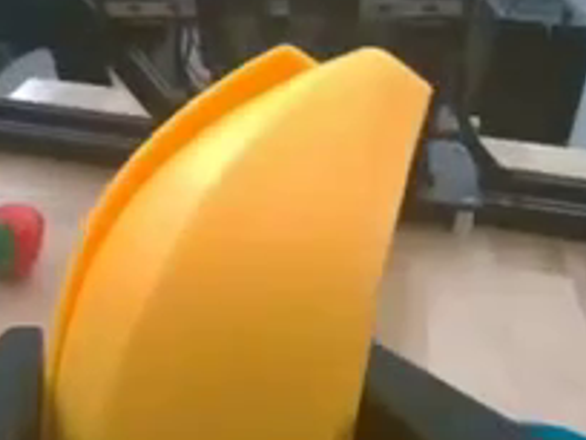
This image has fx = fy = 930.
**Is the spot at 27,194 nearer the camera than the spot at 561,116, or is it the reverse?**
the spot at 27,194

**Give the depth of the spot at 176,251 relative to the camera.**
about 3.1 inches

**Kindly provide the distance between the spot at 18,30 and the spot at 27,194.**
about 5.6 inches

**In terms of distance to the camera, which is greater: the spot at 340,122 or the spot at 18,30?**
the spot at 18,30

